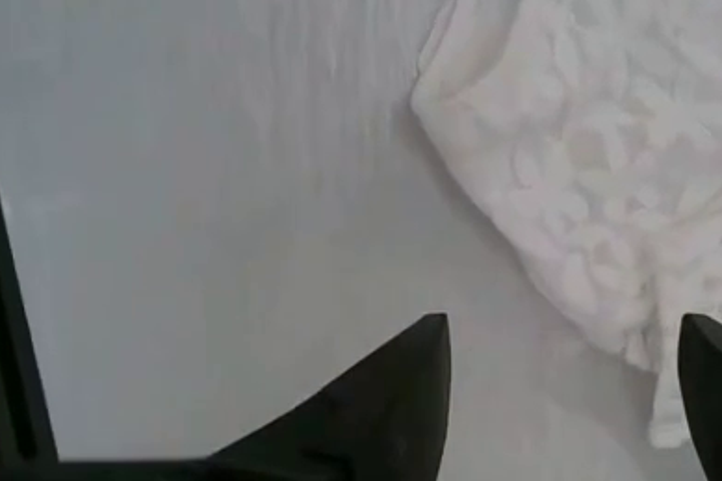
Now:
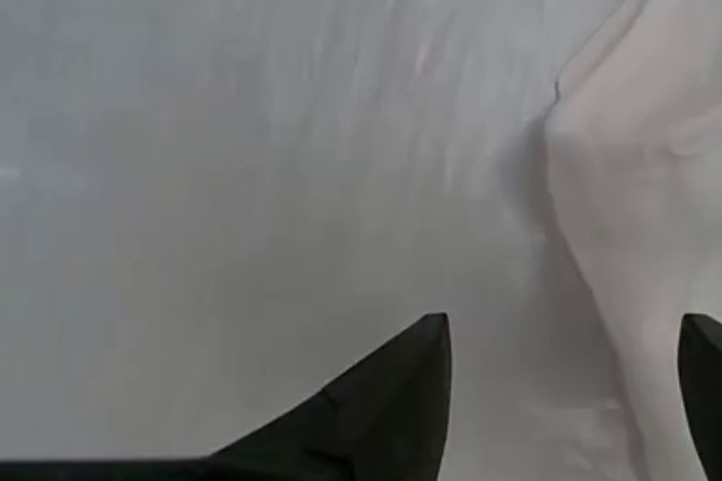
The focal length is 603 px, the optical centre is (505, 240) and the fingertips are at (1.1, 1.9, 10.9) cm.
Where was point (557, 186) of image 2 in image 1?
[436, 138]
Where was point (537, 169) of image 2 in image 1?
[417, 125]
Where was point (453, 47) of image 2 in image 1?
[348, 56]
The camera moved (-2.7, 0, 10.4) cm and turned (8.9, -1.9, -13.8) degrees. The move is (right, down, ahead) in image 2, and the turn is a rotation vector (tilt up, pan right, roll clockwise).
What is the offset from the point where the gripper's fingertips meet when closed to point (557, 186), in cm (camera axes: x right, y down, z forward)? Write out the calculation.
In image 1: (436, 138)
Lens distortion: small
Corrected for the turn = (436, 138) rotated by (-8.9, 1.9, 13.8) degrees = (472, 221)
Parallax in x = 472 - 557 = -85 px
Pixels from centre = 472 - 505 = -33 px
Depth = (focal length * move right - pixels from centre * move ahead) / parallax = (603 * (-2.7) - (-33) * 10.4) / (-85) = (-1628.1 - (-343.2)) / (-85) = -1284.9 / (-85) = 15.1 cm
Right of the camera = (x - centre x) * depth / focal length = (557 - 505) * 15.1 / 603 = 1.3 cm
Down from the camera = (y - centre y) * depth / focal length = (186 - 240) * 15.1 / 603 = -1.4 cm
From the fingertips = (right, down, depth) - fingertips = (1.3, -1.4, 15.1) - (1.1, 1.9, 10.9) = (0.2, -3.3, 4.2) cm
Between the fingers? no
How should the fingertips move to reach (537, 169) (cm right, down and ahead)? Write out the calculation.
In image 1: (417, 125)
Lens distortion: small
Corrected for the turn = (417, 125) rotated by (-8.9, 1.9, 13.8) degrees = (457, 205)
Parallax in x = 457 - 537 = -80 px
Pixels from centre = 457 - 505 = -48 px
Depth = (focal length * move right - pixels from centre * move ahead) / parallax = (603 * (-2.7) - (-48) * 10.4) / (-80) = (-1628.1 - (-499.2)) / (-80) = -1128.9 / (-80) = 14.1 cm
Right of the camera = (x - centre x) * depth / focal length = (537 - 505) * 14.1 / 603 = 0.7 cm
Down from the camera = (y - centre y) * depth / focal length = (169 - 240) * 14.1 / 603 = -1.7 cm
From the fingertips = (right, down, depth) - fingertips = (0.7, -1.7, 14.1) - (1.1, 1.9, 10.9) = (-0.4, -3.6, 3.2) cm
Between the fingers? no
